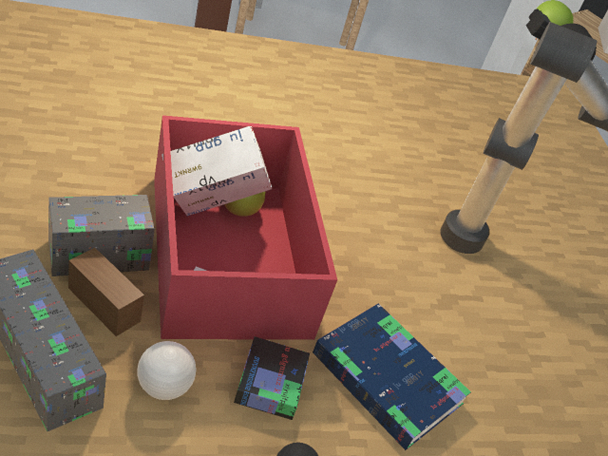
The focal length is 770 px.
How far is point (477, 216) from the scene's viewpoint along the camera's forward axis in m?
1.167

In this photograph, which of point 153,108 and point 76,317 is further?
point 153,108

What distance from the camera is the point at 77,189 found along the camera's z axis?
1.112m

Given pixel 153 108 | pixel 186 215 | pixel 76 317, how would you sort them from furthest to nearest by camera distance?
pixel 153 108 → pixel 186 215 → pixel 76 317

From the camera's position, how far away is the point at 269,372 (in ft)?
3.034

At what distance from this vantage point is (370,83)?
150.5 centimetres

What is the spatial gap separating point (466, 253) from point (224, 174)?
417 millimetres

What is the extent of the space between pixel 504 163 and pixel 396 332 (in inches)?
11.54

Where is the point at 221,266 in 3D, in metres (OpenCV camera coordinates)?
(-0.114, 0.053, 1.065)

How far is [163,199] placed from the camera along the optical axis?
1006 millimetres

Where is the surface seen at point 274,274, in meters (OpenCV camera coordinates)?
(-0.036, 0.055, 0.916)

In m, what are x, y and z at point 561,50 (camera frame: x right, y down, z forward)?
(0.308, -0.211, 0.913)

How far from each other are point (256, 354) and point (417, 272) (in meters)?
0.324

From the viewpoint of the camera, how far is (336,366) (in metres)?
0.968

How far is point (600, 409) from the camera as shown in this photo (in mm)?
1040

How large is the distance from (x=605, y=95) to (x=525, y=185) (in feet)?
1.128

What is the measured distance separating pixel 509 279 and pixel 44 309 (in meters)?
0.689

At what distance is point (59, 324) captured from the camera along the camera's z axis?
85.8cm

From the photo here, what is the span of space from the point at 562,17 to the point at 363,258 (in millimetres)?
540

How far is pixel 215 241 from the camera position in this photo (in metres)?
1.096

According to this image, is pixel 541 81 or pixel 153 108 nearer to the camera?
pixel 541 81

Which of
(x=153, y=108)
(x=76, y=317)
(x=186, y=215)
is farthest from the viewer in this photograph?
(x=153, y=108)

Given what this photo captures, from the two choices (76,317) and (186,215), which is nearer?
(76,317)
